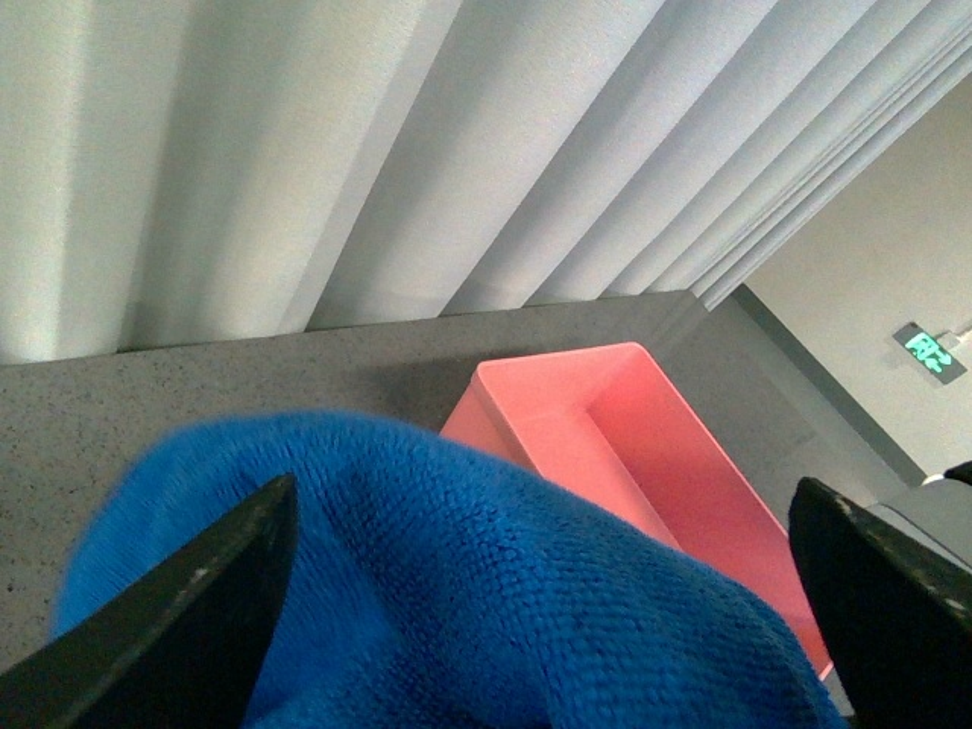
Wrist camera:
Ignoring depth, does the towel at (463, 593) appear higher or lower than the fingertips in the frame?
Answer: lower
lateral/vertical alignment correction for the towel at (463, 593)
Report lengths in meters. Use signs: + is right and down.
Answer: (-0.013, 0.015)
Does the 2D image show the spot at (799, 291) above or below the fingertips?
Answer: above
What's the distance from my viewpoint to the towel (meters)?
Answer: 0.103
